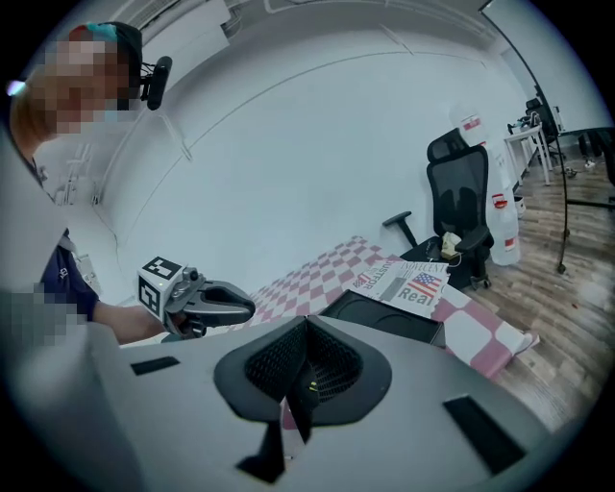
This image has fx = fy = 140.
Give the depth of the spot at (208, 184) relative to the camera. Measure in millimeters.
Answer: 982 millimeters
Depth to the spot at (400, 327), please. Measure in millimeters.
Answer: 199 millimeters
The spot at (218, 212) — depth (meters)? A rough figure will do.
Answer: 1.02 meters
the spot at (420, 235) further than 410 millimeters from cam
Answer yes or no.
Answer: yes
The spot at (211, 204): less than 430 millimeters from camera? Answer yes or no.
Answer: no
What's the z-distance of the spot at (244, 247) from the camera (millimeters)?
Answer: 1067 millimeters
